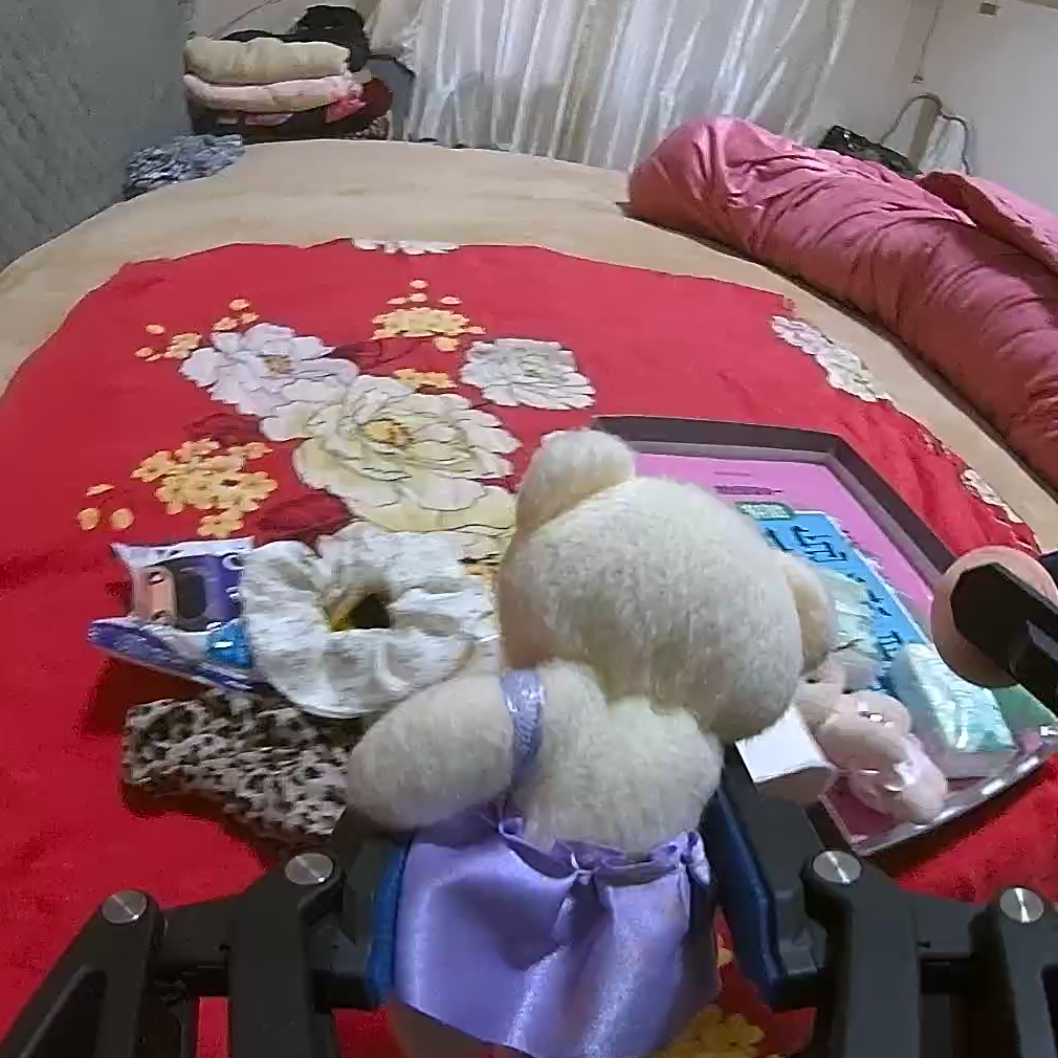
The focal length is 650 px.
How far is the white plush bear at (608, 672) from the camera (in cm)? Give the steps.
Real size ~ 5.6 cm
Edges: (518, 821), (715, 497)
Apparent size = sqrt((715 - 518)**2 + (821 - 497)**2) = 379 px
Distance = focal length * real size / apparent size = 650 * 5.6 / 379 = 9.6 cm
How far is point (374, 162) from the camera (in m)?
1.15
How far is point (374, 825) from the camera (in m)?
0.08
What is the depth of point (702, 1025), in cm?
19.7
